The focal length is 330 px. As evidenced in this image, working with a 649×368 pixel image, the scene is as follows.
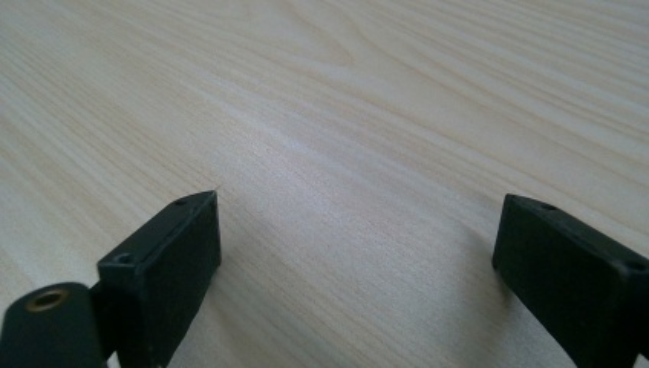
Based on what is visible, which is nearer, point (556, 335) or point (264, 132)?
point (556, 335)

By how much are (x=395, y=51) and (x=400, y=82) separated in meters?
0.018

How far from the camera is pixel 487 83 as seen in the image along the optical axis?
137 millimetres

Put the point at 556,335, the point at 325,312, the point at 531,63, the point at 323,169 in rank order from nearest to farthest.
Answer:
the point at 556,335 < the point at 325,312 < the point at 323,169 < the point at 531,63

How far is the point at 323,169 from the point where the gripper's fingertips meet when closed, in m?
0.016

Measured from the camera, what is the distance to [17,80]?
0.139 metres

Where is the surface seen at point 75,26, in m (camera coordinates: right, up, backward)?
(-0.117, 0.074, -0.155)

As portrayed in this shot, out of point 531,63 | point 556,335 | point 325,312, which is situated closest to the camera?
point 556,335

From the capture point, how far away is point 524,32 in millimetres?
152

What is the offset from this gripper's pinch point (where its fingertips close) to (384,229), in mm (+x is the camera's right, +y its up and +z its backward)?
(11, -8, 6)

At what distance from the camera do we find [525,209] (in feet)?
0.252

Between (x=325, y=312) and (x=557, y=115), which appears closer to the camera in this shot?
(x=325, y=312)

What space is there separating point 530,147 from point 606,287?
0.250ft

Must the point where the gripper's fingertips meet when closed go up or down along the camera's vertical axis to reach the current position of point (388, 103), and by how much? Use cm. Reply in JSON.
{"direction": "up", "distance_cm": 3.8}

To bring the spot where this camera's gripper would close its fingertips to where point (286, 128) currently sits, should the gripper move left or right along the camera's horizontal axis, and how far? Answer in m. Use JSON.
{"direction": "left", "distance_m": 0.023}

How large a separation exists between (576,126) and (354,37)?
0.097m

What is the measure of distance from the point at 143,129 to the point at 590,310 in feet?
0.465

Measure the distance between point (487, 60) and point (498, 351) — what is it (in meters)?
0.115

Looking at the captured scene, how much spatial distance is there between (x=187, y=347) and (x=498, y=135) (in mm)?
125

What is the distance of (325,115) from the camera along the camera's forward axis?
129 mm

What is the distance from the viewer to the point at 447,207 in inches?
4.34

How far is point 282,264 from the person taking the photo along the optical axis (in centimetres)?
10.1

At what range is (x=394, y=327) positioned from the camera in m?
0.093

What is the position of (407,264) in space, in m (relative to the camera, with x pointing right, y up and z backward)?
(0.025, -0.024, -0.101)

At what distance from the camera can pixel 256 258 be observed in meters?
0.102

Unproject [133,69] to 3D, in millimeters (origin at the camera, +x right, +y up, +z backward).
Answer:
(-81, 49, -142)

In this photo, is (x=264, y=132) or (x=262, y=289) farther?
(x=264, y=132)
